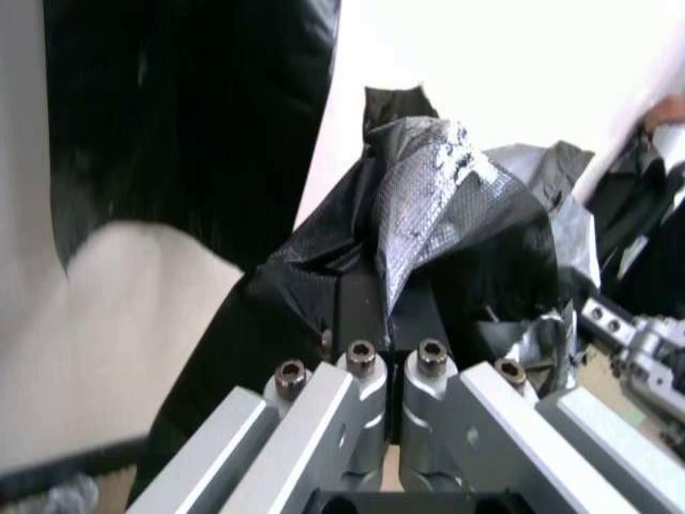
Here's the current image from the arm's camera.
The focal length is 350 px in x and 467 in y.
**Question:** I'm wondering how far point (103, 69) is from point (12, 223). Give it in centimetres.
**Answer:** 18.6 cm

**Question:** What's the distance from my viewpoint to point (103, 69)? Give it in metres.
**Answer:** 0.276 m

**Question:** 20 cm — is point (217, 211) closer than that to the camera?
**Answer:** No

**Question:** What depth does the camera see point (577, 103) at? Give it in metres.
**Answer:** 0.850 m

